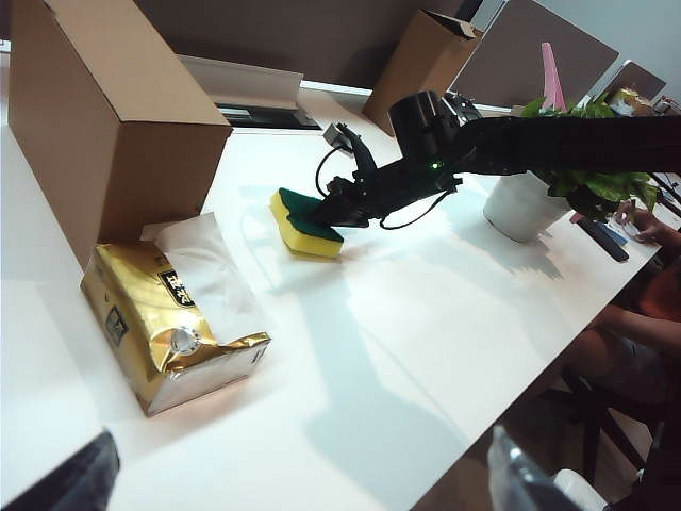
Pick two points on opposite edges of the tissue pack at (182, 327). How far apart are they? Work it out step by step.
Actual span: about 14.2 cm
Endpoints: (140, 241), (214, 390)
Span in pixels = sqrt((214 - 140)^2 + (390 - 241)^2) = 166 px
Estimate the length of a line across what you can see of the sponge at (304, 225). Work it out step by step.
Actual span: about 10.6 cm
Endpoints: (282, 188), (323, 255)
Span in pixels = sqrt((323 - 282)^2 + (255 - 188)^2) = 79 px
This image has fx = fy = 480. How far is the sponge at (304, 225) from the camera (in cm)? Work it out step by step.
Distance from the camera = focal length * actual span / span in pixels = 480 * 10.6 / 79 = 64.4 cm
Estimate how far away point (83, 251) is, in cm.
43.1
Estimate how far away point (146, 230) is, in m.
0.427
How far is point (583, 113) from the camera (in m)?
0.867
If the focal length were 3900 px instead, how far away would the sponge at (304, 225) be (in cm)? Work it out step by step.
Distance from the camera = focal length * actual span / span in pixels = 3900 * 10.6 / 79 = 523.3 cm
